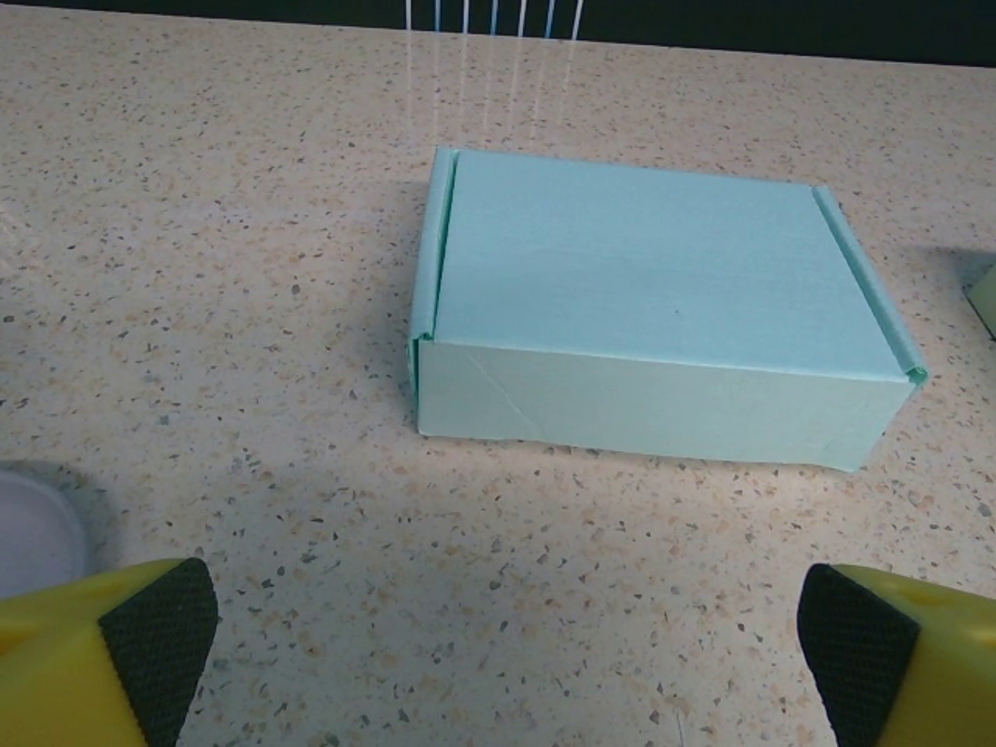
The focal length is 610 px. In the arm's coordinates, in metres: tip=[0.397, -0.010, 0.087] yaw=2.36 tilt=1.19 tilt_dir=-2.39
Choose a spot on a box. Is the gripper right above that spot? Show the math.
Box: at (603, 304)
Spot straight below the gripper: (474, 708)
Error right in the picture ≈ 0.031 m
Error up in the picture ≈ 0.100 m
Picture right, in the arm's axes = (cos(yaw), sin(yaw)) = (cos(2.36), sin(2.36)) = (-0.710, 0.704)
Picture up, in the arm's axes = (-sin(yaw), cos(yaw)) = (-0.704, -0.710)
Move = error right × picture right + error up × picture up = 0.031 × (-0.710, 0.704) + 0.100 × (-0.704, -0.710) = (-0.092, -0.049) m
Goal = tip + move = (0.397, -0.010) + (-0.092, -0.049) = (0.305, -0.059) m
Length of the move = √((-0.092)² + (-0.049)²) = 0.104 m
Lined up (within 0.02 m)? 0.104 ≥ 0.02, so no
